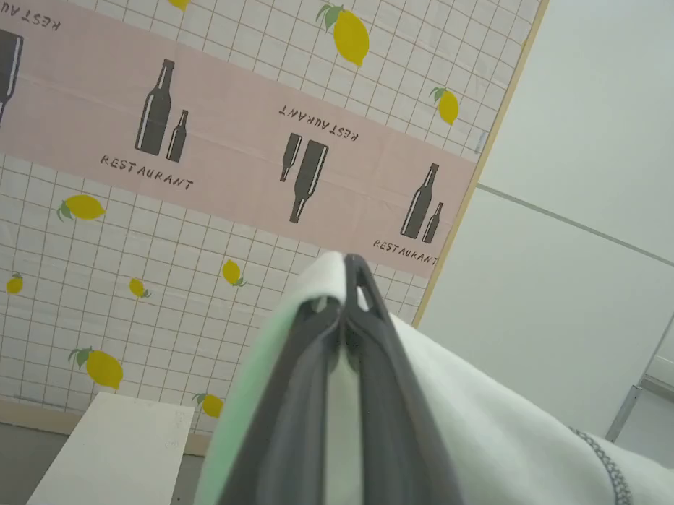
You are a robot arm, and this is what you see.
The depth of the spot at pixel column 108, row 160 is 0.671 m.
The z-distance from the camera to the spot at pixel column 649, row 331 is 1.394 m.
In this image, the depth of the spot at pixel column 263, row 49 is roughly 0.681 m.
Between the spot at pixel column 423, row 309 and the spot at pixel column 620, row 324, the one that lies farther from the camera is the spot at pixel column 620, row 324.
